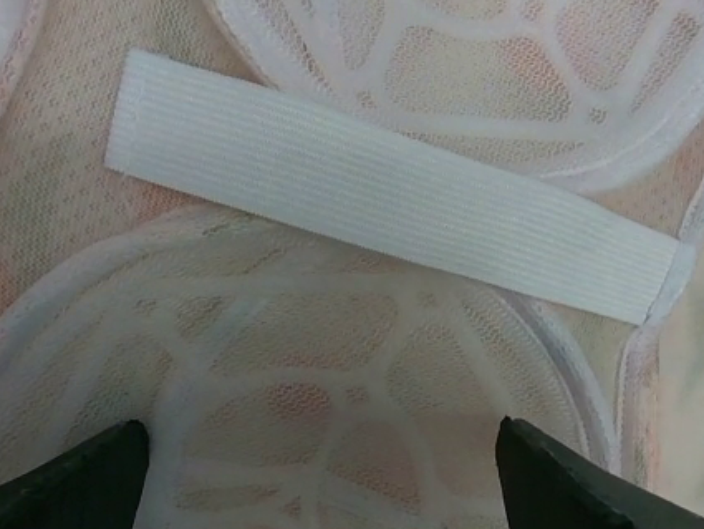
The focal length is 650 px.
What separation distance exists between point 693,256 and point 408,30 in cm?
10.8

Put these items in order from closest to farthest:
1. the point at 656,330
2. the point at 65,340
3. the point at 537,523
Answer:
the point at 537,523 < the point at 65,340 < the point at 656,330

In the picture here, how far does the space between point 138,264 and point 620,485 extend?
0.104 m

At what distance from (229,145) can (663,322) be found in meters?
0.134

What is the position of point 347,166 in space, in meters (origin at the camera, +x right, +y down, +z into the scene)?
(-0.001, -0.022, 0.149)

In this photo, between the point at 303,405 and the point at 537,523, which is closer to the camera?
the point at 537,523

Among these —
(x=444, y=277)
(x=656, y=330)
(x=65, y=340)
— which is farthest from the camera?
(x=656, y=330)

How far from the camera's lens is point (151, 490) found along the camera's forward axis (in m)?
0.142

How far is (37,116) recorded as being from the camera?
131mm

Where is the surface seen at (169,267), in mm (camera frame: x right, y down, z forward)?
(-40, 1, 142)

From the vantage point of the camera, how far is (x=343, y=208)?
5.88 inches

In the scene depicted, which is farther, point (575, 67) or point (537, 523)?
point (575, 67)

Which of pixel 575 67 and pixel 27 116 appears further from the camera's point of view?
pixel 575 67

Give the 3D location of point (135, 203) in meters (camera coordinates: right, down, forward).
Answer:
(-0.046, -0.013, 0.139)

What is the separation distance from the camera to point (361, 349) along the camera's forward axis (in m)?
0.156

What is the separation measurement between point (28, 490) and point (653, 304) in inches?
6.36

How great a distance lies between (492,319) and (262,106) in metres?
0.075

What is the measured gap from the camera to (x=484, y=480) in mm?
168

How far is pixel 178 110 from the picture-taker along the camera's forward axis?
0.453ft

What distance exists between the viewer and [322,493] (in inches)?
6.35

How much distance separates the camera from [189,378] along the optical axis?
14.4 cm

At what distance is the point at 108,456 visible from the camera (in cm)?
12.1

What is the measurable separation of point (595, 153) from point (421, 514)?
10.6 centimetres
